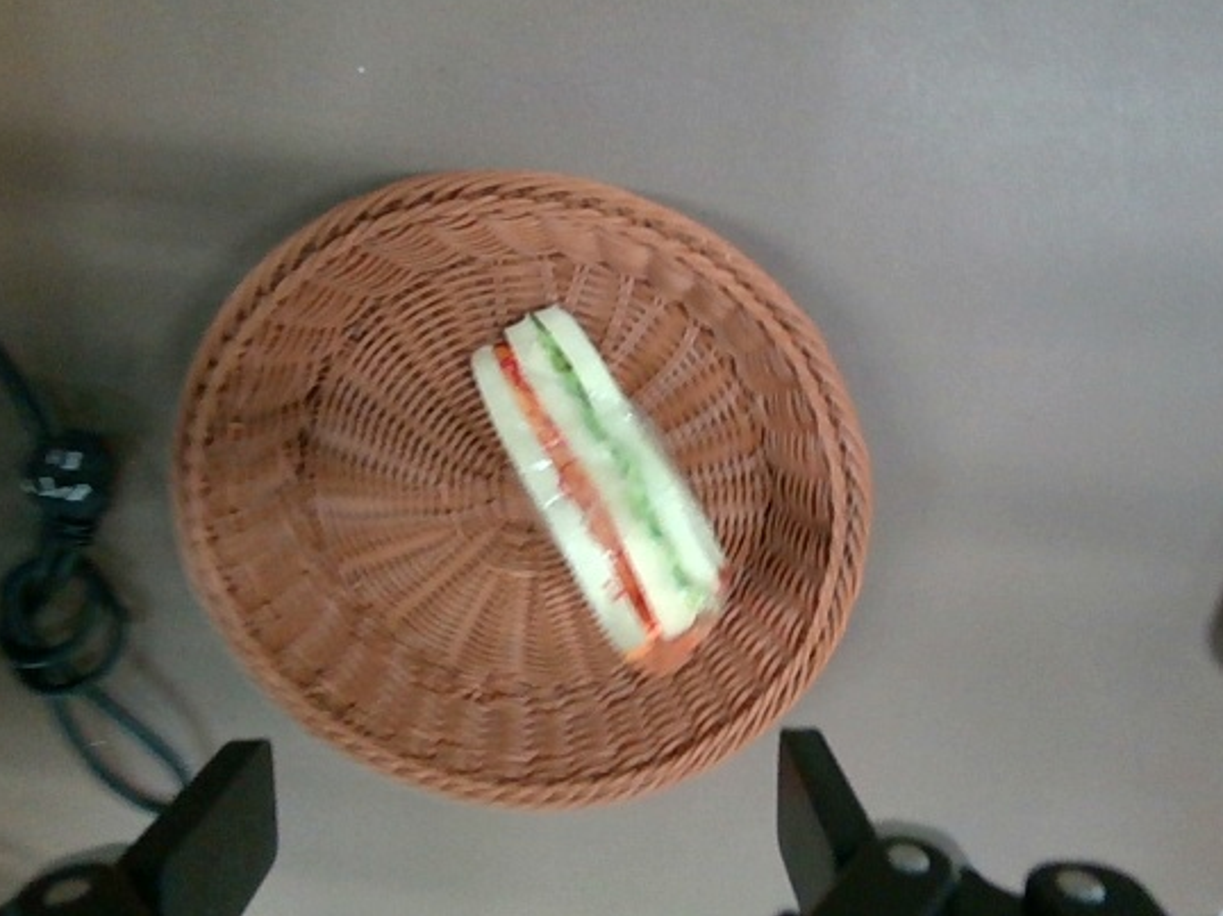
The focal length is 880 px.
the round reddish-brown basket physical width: 11.5 in
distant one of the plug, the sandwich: the plug
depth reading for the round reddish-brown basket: 16.6 in
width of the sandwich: 2.0 in
